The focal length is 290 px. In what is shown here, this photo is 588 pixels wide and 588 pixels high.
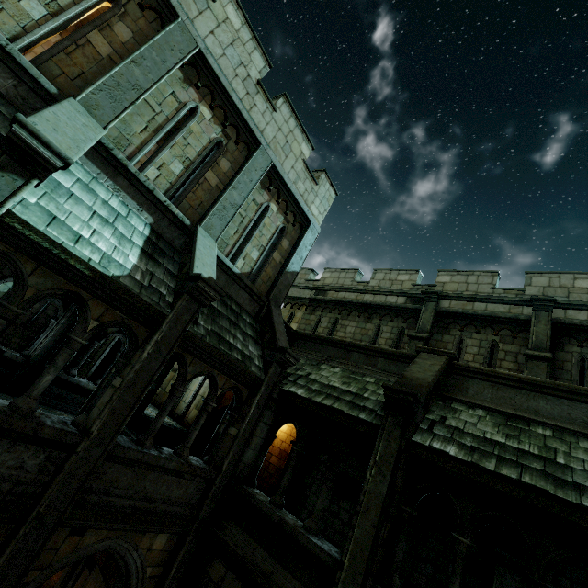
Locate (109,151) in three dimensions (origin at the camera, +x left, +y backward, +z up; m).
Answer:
(3.69, -5.88, 2.86)

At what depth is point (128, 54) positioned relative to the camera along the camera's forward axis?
6168 mm

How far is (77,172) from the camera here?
536 cm

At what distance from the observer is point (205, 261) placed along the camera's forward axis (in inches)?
263

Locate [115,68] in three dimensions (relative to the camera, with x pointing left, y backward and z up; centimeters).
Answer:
(351, -578, 443)

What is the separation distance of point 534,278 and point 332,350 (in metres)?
7.79

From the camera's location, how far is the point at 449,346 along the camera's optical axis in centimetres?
1087

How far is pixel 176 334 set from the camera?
5754 millimetres

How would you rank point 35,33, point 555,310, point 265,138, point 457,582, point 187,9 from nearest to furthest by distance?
point 457,582 < point 35,33 < point 187,9 < point 265,138 < point 555,310

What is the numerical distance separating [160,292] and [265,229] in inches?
178

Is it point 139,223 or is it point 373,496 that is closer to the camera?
point 373,496

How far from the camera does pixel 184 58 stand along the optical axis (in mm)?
6793

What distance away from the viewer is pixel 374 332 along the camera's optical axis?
42.2 ft

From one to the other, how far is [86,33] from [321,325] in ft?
40.6

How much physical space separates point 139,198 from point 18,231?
277 cm

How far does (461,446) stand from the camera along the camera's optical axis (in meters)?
5.48

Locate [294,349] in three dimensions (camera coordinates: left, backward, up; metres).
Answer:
(-0.02, -10.15, -1.92)

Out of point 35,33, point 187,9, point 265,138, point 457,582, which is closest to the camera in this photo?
point 457,582

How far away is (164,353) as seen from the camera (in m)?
5.60

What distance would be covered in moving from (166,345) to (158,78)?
5.78m

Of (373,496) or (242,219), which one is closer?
(373,496)

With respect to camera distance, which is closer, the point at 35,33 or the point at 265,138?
the point at 35,33

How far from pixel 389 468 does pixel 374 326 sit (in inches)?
317
